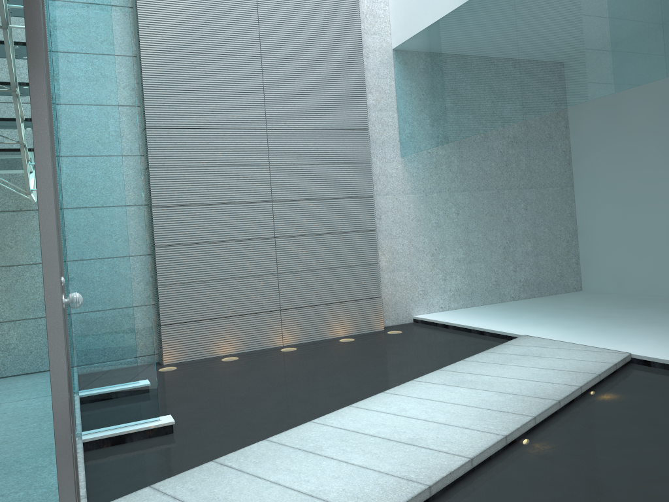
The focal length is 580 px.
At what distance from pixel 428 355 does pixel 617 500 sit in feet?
7.59

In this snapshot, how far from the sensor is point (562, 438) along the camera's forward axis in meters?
2.38

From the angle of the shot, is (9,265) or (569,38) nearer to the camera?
(569,38)

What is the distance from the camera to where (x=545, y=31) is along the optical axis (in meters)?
3.94

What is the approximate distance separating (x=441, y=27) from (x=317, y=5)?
1.13 meters

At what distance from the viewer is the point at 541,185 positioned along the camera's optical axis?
6476 mm

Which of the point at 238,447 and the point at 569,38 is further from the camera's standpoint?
the point at 569,38

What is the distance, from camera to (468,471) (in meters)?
2.10

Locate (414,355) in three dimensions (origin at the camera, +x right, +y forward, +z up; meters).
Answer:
(0.58, 4.17, -0.90)

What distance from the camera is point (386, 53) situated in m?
5.71

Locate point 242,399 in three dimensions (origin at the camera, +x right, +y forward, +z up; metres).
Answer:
(-0.53, 3.35, -0.98)

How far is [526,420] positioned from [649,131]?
14.6ft

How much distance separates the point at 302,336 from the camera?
5.01m

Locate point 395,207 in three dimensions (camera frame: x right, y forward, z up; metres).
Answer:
(0.60, 5.68, 0.23)

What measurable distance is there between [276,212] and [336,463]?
3032 mm

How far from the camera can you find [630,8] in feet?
11.0

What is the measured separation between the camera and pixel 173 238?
460cm

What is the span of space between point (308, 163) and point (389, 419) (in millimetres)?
2932

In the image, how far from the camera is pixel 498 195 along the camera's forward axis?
6.22 meters

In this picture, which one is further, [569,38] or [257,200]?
[257,200]

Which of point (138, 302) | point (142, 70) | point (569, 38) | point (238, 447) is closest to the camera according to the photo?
point (238, 447)

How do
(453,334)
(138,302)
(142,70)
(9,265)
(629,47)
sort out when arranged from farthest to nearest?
(453,334) > (142,70) > (9,265) > (629,47) > (138,302)

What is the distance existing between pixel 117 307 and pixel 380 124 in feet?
11.5
